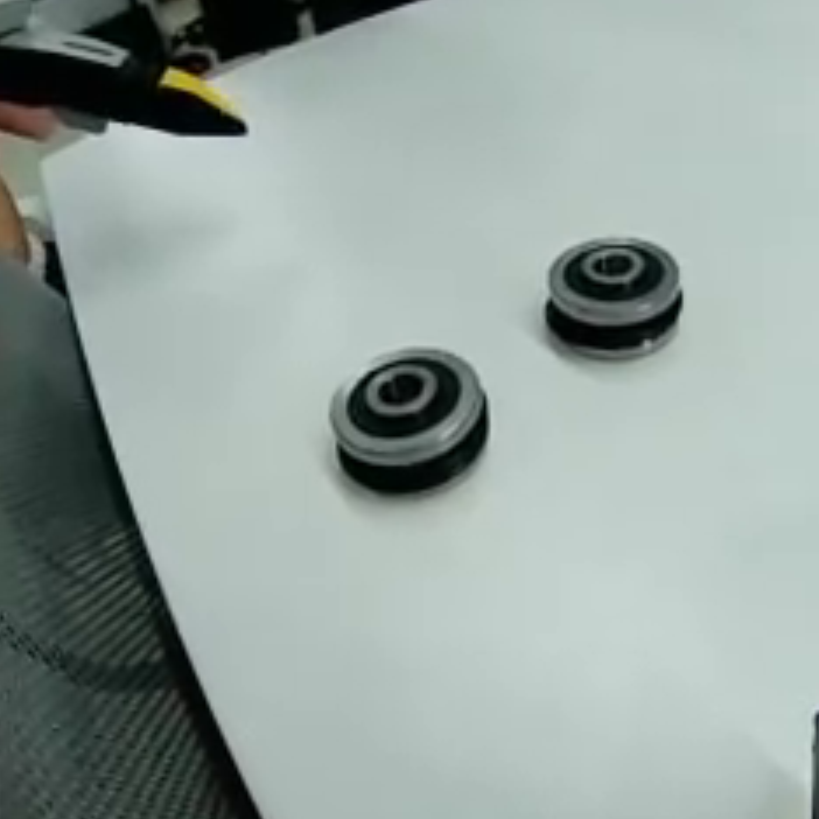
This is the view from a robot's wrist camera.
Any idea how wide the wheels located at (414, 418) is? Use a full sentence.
The width across the wheels located at (414, 418) works out to 4.3 cm.
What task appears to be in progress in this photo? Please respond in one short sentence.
Small round mechanical parts appear to be set out on a white table, possibly to be picked up.
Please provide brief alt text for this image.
Two grooved metal-and-black wheels on a white tabletop
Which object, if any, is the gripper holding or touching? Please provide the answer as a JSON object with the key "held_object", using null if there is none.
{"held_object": null}
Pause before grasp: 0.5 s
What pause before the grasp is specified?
0.5 s
